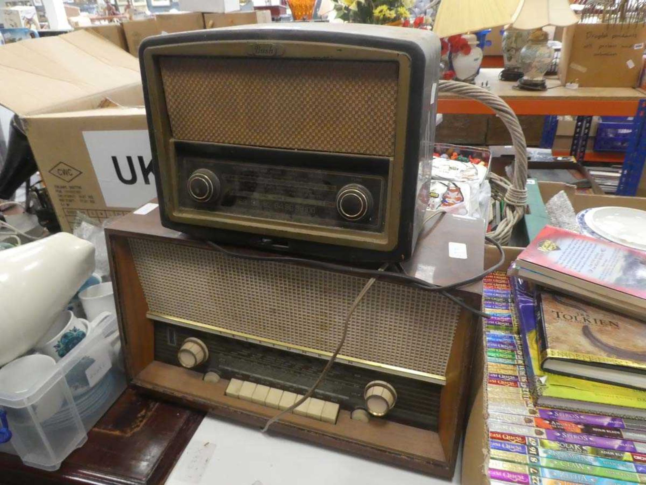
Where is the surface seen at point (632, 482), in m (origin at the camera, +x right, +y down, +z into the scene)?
(0.31, 0.24, 0.43)

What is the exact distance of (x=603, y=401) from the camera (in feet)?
1.57

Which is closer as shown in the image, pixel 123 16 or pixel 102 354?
pixel 102 354

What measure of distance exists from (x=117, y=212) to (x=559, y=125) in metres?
2.29

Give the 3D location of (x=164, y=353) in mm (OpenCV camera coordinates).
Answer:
(-264, 185, 710)

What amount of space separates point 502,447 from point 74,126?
896 mm

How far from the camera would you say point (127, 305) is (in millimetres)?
639

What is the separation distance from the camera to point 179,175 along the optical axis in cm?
56

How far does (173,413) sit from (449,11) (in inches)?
37.6

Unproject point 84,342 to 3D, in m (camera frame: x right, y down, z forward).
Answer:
(-0.34, 0.14, 0.62)

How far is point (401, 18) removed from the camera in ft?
4.81

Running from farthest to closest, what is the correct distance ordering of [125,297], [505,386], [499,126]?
[499,126], [125,297], [505,386]

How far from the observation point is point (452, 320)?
515 millimetres

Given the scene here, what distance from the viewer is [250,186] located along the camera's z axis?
1.77 feet

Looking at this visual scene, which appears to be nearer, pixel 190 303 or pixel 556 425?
pixel 556 425

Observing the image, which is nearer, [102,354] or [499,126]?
[102,354]

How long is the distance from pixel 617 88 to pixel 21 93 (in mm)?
1869

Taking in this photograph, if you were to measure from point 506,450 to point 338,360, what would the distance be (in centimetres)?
22

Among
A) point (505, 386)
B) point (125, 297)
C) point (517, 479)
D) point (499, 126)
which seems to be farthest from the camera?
point (499, 126)

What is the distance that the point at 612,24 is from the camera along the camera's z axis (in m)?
1.53

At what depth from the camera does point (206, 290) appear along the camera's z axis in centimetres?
62

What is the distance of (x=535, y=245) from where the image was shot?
0.63m

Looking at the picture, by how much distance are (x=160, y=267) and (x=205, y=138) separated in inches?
8.4
